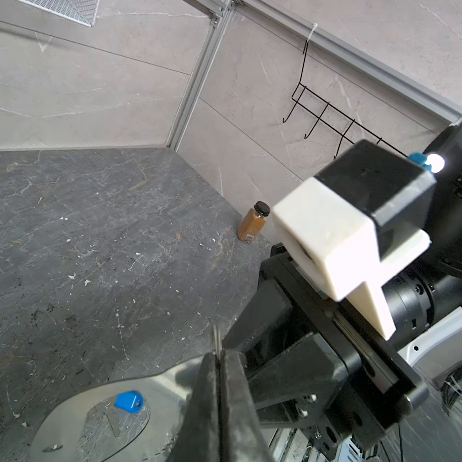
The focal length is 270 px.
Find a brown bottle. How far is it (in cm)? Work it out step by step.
Pixel: (251, 226)
Opposite edges: (241, 240), (266, 203)
Apparent size = sqrt((266 - 241)^2 + (240 - 203)^2) = 45 px
Physical size: about 11.5 cm
Depth = focal length * physical size / apparent size = 270 * 11.5 / 45 = 69.0 cm
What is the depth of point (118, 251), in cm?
51.5
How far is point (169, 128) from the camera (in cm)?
94.1
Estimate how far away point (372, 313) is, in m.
0.13
